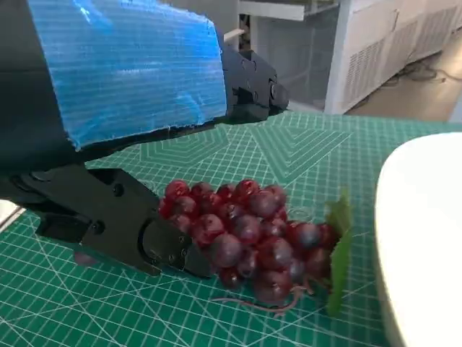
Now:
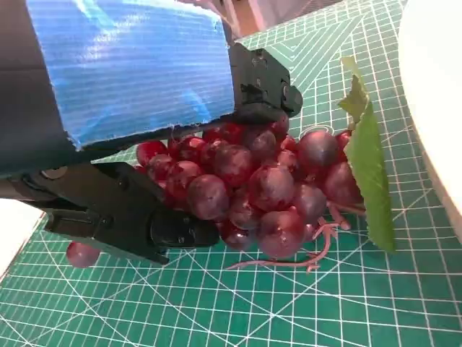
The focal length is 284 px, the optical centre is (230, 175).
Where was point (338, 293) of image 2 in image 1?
[296, 341]
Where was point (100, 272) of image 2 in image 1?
[93, 274]
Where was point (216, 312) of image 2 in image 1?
[199, 334]
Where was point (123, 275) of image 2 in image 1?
[116, 283]
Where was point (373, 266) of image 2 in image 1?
[322, 327]
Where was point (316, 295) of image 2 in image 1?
[279, 338]
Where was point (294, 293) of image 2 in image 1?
[263, 333]
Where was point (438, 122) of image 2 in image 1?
[390, 249]
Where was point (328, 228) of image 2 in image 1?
[298, 290]
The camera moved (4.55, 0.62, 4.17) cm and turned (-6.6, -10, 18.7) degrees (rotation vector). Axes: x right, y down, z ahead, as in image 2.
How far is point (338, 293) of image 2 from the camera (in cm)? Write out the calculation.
Match in image 1: (296, 341)
Lens distortion: small
With the camera's turn undone = (296, 341) rotated by (6.6, 10, -18.7) degrees = (392, 273)
Parallax in x = 392 − 338 = 54 px
Pixels from centre = 392 − 230 = 162 px
Depth = (focal length × move right − pixels from centre × move ahead) / parallax = (284 × 4.55 − 162 × 4.17) / 54 = (1292.2 − 675.54) / 54 = 616.66 / 54 = 11.4 cm
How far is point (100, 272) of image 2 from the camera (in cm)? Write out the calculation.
Match in image 1: (93, 274)
Lens distortion: small
With the camera's turn undone = (93, 274) rotated by (6.6, 10, -18.7) degrees = (183, 262)
Parallax in x = 183 − 100 = 83 px
Pixels from centre = 183 − 230 = -47 px
Depth = (focal length × move right − pixels from centre × move ahead) / parallax = (284 × 4.55 − (-47) × 4.17) / 83 = (1292.2 − (-195.99)) / 83 = 1488.19 / 83 = 17.9 cm
